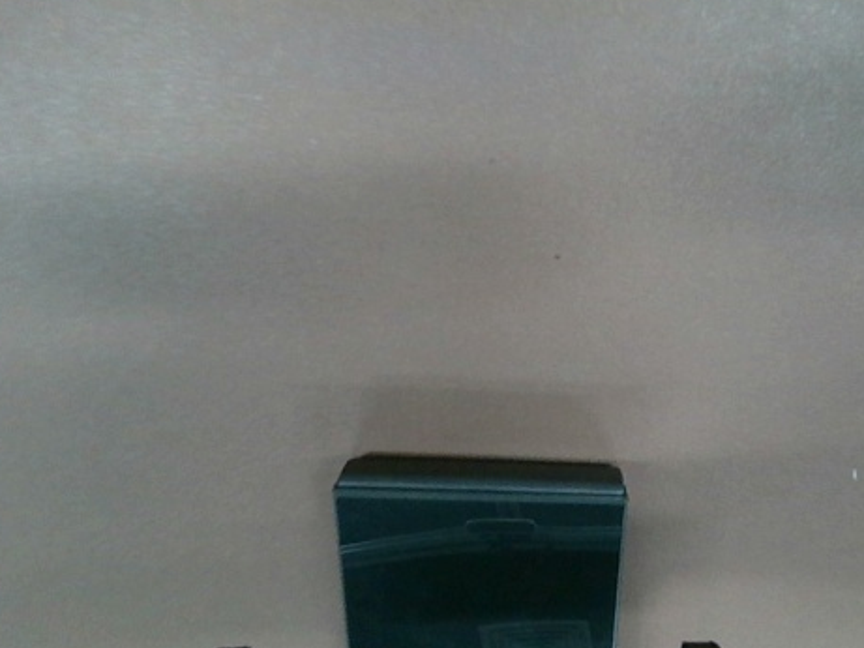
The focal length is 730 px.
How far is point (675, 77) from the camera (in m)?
0.15
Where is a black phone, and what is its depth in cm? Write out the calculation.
Location: (480, 603)
Opposite edges: (343, 596), (616, 608)
Span in pixels = sqrt((616 - 343)**2 + (608 - 596)**2) = 273 px
True span ~ 6.8 cm
Distance from the camera = focal length * true span / span in pixels = 730 * 6.8 / 273 = 18.2 cm
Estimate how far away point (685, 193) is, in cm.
16.2
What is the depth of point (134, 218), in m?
0.17
